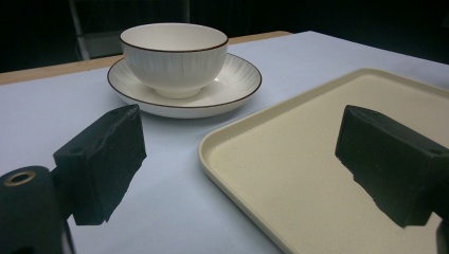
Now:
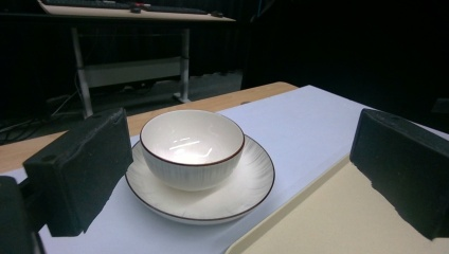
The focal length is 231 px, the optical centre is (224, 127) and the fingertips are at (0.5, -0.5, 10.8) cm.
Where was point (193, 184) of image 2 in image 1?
[173, 79]
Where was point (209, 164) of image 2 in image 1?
[187, 51]
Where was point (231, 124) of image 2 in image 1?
[215, 32]
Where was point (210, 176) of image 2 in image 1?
[189, 67]
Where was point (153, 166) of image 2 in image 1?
[132, 58]
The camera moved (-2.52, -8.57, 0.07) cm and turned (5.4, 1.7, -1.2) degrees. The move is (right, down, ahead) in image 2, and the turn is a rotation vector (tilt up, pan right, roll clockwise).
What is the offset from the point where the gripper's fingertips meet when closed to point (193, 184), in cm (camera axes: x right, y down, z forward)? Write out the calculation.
Match in image 1: (173, 79)
Lens distortion: small
With the camera's turn undone = (173, 79) rotated by (-5.4, -1.7, 1.2) degrees = (167, 100)
Parallax in y = 100 - 184 = -84 px
Pixels from centre = 100 - 127 = -27 px
Depth = (focal length * move down - pixels from centre * move ahead) / parallax = (231 * (-8.57) - (-27) * 0.07) / (-84) = (-1979.67 - (-1.89)) / (-84) = -1977.78 / (-84) = 23.5 cm
Right of the camera = (x - centre x) * depth / focal length = (193 - 224) * 23.5 / 231 = -3.2 cm
Down from the camera = (y - centre y) * depth / focal length = (184 - 127) * 23.5 / 231 = 5.8 cm
From the fingertips = (right, down, depth) - fingertips = (-3.2, 5.8, 23.5) - (0.5, -0.5, 10.8) = (-3.7, 6.3, 12.7) cm
Between the fingers? no
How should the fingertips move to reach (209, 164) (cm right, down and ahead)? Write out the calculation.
Match in image 1: (187, 51)
Lens distortion: small
With the camera's turn undone = (187, 51) rotated by (-5.4, -1.7, 1.2) degrees = (182, 73)
Parallax in y = 73 - 164 = -91 px
Pixels from centre = 73 - 127 = -54 px
Depth = (focal length * move down - pixels from centre * move ahead) / parallax = (231 * (-8.57) - (-54) * 0.07) / (-91) = (-1979.67 - (-3.78)) / (-91) = -1975.89 / (-91) = 21.7 cm
Right of the camera = (x - centre x) * depth / focal length = (209 - 224) * 21.7 / 231 = -1.4 cm
Down from the camera = (y - centre y) * depth / focal length = (164 - 127) * 21.7 / 231 = 3.5 cm
From the fingertips = (right, down, depth) - fingertips = (-1.4, 3.5, 21.7) - (0.5, -0.5, 10.8) = (-1.9, 4.0, 10.9) cm
Between the fingers? no
